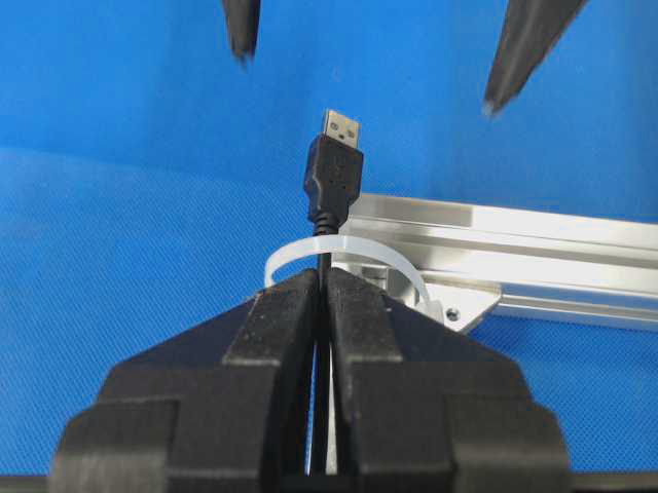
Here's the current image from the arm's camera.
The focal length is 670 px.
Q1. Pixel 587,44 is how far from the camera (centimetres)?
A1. 29.8

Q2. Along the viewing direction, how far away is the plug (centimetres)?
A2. 16.2

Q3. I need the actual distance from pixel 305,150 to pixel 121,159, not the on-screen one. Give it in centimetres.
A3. 7.1

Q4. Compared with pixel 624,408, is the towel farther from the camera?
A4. not in this picture

